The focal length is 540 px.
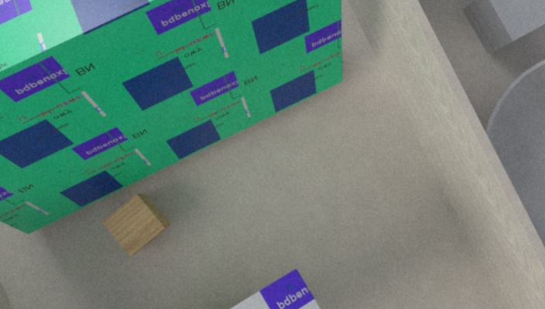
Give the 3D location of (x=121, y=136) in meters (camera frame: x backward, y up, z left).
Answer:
(-0.390, 0.013, 0.109)

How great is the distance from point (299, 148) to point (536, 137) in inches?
8.48

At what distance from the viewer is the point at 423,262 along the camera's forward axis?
484 millimetres

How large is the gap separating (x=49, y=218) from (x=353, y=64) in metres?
0.294

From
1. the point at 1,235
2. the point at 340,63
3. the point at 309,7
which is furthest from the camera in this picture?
the point at 1,235

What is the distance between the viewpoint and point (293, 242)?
0.481 meters

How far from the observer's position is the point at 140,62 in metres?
0.330

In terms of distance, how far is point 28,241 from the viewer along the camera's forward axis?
471 millimetres

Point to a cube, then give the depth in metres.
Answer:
(136,223), 0.440 metres

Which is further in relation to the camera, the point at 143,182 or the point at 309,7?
the point at 143,182

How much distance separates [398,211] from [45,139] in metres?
0.300

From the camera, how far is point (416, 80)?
1.403 ft

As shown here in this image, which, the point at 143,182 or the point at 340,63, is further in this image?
the point at 143,182

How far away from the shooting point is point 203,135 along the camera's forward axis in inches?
17.43

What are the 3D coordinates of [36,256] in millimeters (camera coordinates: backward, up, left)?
(-471, -89, 206)

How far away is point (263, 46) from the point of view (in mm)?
373

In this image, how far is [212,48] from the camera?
0.350 m

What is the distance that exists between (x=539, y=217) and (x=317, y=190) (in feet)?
0.651
